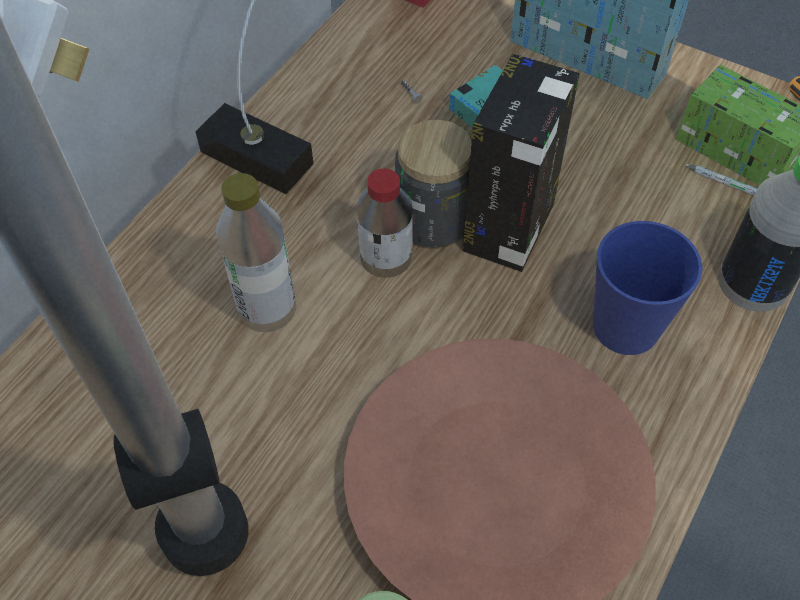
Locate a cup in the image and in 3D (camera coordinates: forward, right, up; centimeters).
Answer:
[641,275], at (88.9, 22.9, 2.3)

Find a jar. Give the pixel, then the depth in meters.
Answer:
(435, 179), 0.873 meters

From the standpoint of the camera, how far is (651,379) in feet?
2.86

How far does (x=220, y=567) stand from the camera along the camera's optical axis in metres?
0.77

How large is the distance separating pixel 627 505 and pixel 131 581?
416 mm

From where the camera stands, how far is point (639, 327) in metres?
0.83

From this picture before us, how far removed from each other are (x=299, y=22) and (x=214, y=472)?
89.1 cm

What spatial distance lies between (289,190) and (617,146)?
0.36 metres

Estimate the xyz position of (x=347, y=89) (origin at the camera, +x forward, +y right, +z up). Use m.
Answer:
(1.091, -0.061, 0.245)

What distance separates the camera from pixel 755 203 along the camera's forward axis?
0.83 metres

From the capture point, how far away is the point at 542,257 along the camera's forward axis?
95.3cm

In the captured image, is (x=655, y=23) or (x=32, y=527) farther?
(x=655, y=23)

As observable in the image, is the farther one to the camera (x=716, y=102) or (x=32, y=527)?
(x=716, y=102)

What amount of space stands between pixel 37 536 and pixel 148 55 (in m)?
0.58

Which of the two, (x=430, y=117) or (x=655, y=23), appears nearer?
(x=655, y=23)

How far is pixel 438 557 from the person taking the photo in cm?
77.3

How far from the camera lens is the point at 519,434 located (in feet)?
2.75

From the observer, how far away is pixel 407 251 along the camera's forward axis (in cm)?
92.2

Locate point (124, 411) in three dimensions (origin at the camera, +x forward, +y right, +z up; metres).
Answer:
(0.553, -0.162, -0.066)
